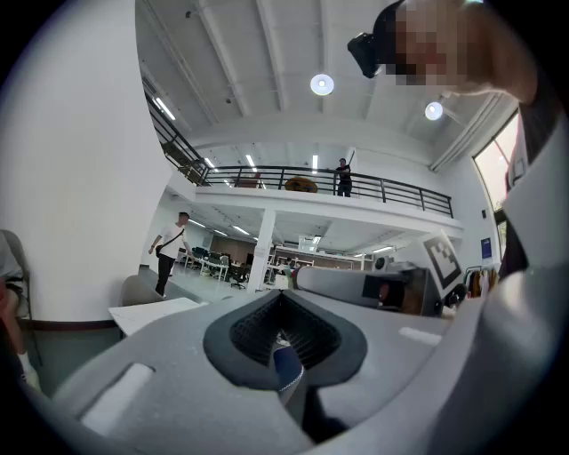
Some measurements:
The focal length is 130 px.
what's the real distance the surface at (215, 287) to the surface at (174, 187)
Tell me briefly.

The distance separating the surface at (215, 287) and the surface at (174, 187) is roughly 3.78 m.

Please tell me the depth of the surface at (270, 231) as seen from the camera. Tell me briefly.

The depth of the surface at (270, 231) is 2.87 m.

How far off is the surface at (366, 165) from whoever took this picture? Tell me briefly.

The distance between the lens and the surface at (366, 165) is 3.49 m.

